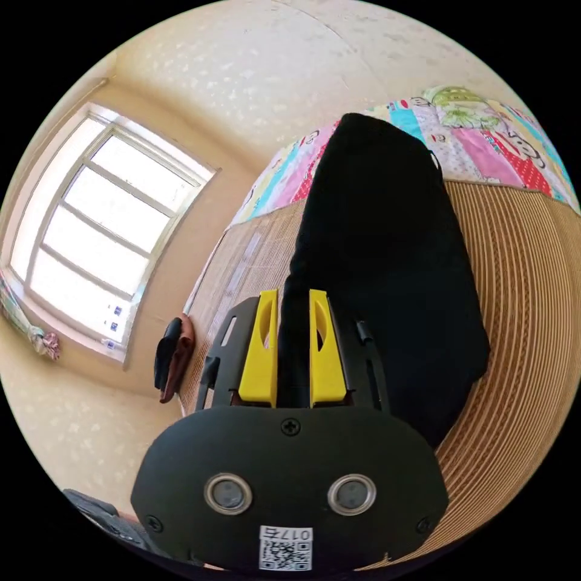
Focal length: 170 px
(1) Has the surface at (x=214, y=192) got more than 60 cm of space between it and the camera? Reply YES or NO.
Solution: YES
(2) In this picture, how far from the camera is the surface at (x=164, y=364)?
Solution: 45.7 cm
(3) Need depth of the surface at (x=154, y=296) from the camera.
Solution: 95.4 cm
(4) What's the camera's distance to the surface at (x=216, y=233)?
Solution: 114.5 cm
